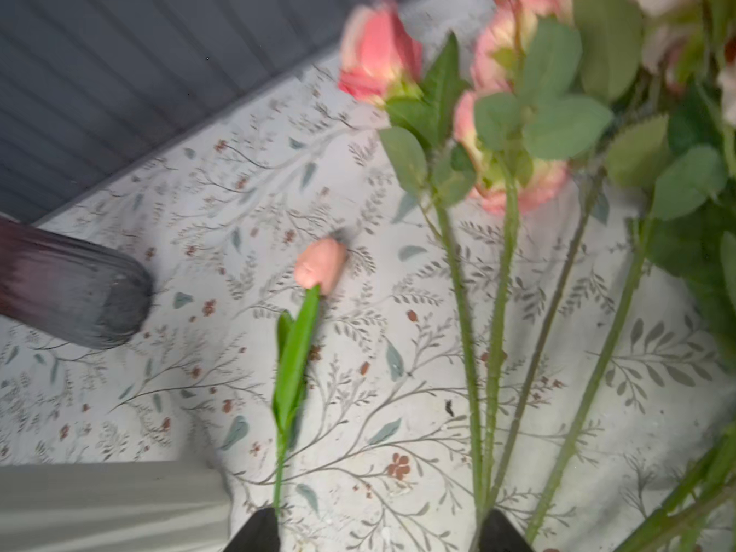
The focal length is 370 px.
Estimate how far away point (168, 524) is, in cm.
24.3
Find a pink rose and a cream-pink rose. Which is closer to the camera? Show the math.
Pink rose: pixel (549, 179), depth ≈ 22.4 cm
Cream-pink rose: pixel (377, 46), depth ≈ 28.6 cm
Comparison: 22.4 < 28.6
Closer: pink rose
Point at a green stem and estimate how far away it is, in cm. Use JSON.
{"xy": [494, 366], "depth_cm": 23.1}
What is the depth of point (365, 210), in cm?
31.4
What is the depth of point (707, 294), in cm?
18.3
